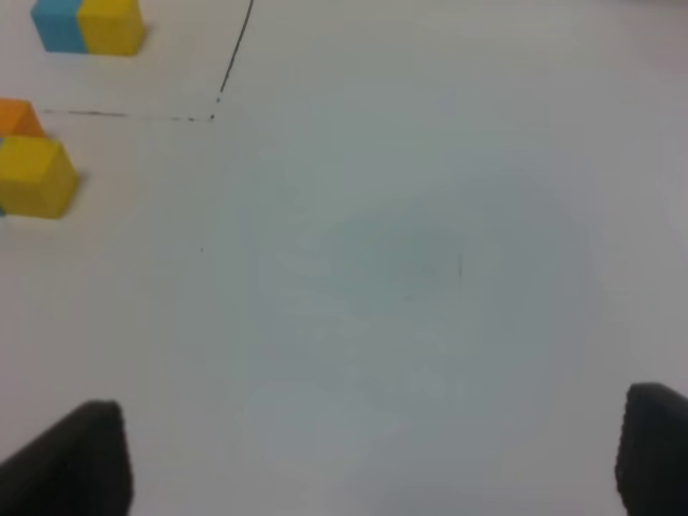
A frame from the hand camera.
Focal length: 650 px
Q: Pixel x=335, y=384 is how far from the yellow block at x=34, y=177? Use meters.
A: 0.253 meters
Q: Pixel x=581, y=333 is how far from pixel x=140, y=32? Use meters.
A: 0.473 meters
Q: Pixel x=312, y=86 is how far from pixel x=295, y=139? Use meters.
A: 0.071 meters
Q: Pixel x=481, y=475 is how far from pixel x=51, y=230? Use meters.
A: 0.339 meters
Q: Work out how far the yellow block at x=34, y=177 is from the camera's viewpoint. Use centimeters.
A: 45.6 centimeters
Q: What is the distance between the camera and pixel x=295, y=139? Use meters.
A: 0.539 meters
